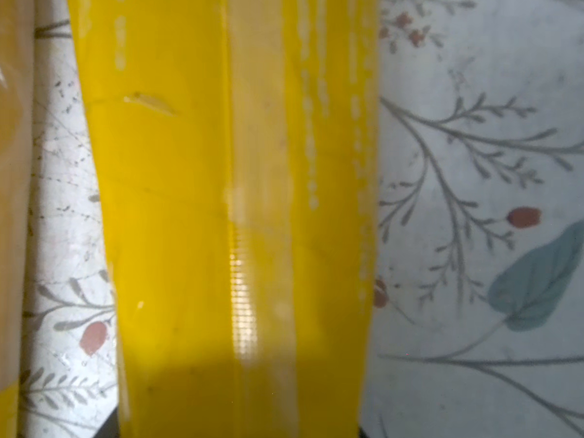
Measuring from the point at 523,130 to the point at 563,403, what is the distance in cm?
7.1

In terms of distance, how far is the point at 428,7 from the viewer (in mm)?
100

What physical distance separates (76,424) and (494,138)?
0.483 ft

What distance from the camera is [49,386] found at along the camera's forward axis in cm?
9.1

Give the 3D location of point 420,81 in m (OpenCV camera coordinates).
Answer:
(0.034, -0.036, 0.100)

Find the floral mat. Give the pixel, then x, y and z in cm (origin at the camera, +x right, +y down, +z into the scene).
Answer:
(540, 140), at (6.6, -2.0, 10.3)

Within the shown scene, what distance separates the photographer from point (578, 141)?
104 mm

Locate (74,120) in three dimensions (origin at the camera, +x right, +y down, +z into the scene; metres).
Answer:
(-0.067, -0.029, 0.091)

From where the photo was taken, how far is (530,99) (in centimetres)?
10.2

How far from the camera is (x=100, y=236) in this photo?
0.092m

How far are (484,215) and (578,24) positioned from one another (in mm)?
53

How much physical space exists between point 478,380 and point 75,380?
12.0cm

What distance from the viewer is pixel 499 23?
0.332ft

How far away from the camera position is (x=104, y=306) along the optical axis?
0.093m

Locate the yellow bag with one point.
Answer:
[226, 191]

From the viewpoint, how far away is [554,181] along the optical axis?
0.103 meters
